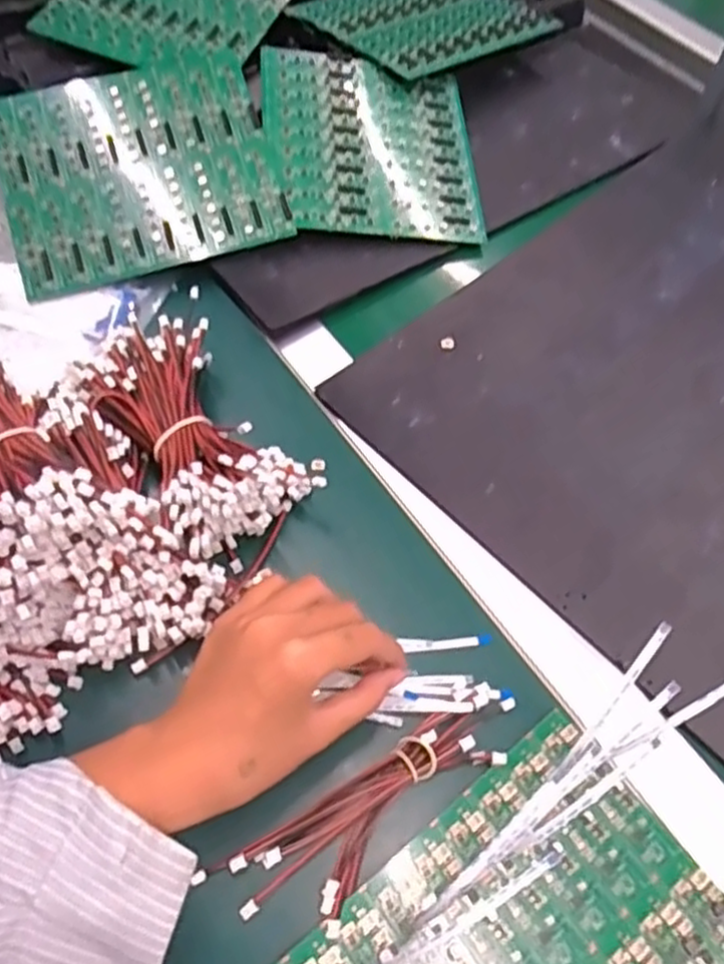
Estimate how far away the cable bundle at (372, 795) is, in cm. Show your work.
Edge pixels: (242, 919), (492, 687)
Physical size ≈ 16.6 cm
Apparent size = sqrt((492 - 242)^2 + (919 - 687)^2) = 341 px
Focal length ≈ 720 px
Depth = focal length * physical size / apparent size = 720 * 16.6 / 341 = 35.0 cm
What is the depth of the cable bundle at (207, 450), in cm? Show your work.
Edge pixels: (162, 320), (263, 565)
Physical size ≈ 16.5 cm
Apparent size = sqrt((263 - 162)^2 + (565 - 320)^2) = 265 px
Depth = focal length * physical size / apparent size = 720 * 16.5 / 265 = 44.8 cm
